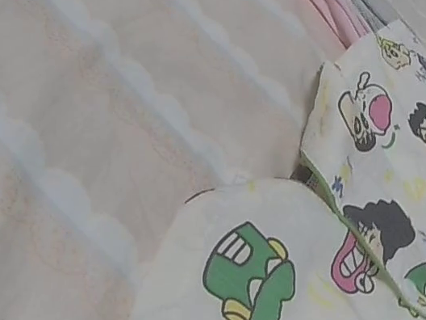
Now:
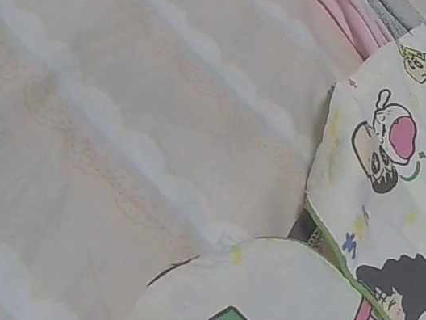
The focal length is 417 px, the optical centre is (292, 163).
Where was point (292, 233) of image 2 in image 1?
[292, 176]
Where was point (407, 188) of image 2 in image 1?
[384, 153]
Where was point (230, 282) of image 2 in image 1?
[247, 203]
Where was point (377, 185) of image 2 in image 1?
[359, 144]
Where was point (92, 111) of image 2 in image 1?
[131, 77]
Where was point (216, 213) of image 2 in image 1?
[230, 160]
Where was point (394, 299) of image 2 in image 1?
[373, 233]
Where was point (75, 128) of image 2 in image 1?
[119, 89]
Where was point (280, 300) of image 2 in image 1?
[284, 222]
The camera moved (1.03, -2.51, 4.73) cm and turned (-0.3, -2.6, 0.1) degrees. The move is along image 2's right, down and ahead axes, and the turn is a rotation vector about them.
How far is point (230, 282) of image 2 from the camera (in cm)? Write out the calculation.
Same point in image 1: (247, 203)
Lens distortion: small
Corrected for the turn = (247, 203) rotated by (0.3, 2.6, -0.1) degrees = (266, 201)
Disparity in y = 201 - 282 = -81 px
Pixels from centre = 201 - 163 = 38 px
Depth = (focal length * move down - pixels from centre * move ahead) / disparity = (417 * (-2.51) - 38 * 4.73) / (-81) = (-1046.67 - 179.74) / (-81) = -1226.41 / (-81) = 15.1 cm
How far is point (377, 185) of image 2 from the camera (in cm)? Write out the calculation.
Same point in image 1: (359, 144)
Lens distortion: small
Corrected for the turn = (359, 144) rotated by (0.3, 2.6, -0.1) degrees = (379, 142)
Disparity in y = 142 - 185 = -43 px
Pixels from centre = 142 - 163 = -21 px
Depth = (focal length * move down - pixels from centre * move ahead) / disparity = (417 * (-2.51) - (-21) * 4.73) / (-43) = (-1046.67 - (-99.33)) / (-43) = -947.34 / (-43) = 22.0 cm
